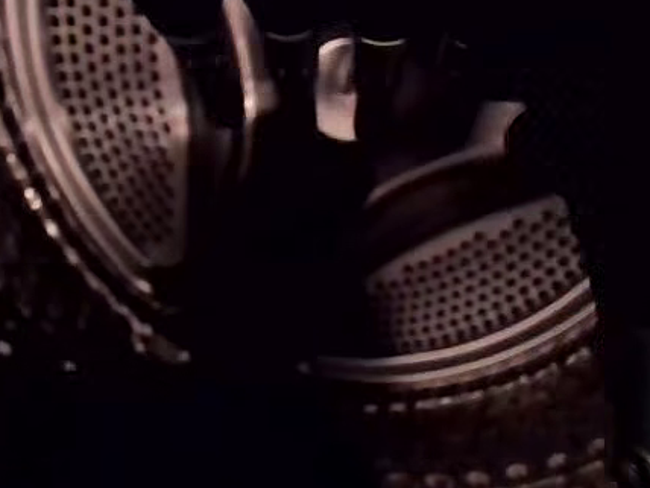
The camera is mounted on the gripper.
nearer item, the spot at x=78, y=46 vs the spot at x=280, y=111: spot at x=280, y=111
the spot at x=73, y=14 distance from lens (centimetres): 39
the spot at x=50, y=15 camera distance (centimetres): 39
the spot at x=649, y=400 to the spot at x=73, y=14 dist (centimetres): 46
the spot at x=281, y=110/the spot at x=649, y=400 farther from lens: spot at x=281, y=110
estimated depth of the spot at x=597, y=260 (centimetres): 8
